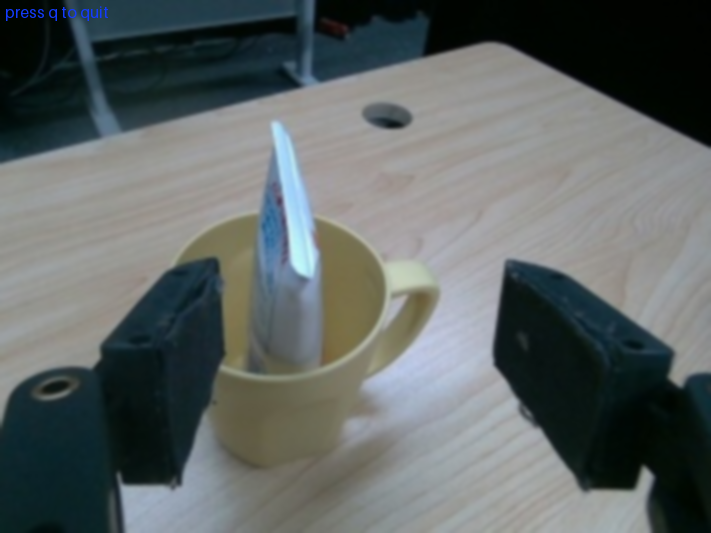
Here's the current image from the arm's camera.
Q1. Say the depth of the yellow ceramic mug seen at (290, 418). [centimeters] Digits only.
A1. 18.3

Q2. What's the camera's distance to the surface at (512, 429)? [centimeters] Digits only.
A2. 26.8

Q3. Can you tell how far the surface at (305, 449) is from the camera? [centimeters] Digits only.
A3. 22.7

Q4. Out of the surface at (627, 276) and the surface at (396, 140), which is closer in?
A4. surface at (627, 276)

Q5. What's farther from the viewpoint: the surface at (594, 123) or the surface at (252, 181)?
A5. surface at (594, 123)

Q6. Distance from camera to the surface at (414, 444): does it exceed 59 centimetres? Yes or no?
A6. No

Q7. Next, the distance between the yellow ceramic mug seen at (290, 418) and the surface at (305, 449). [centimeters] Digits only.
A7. 5.3

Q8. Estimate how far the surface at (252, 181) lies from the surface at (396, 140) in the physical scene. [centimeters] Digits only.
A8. 14.5

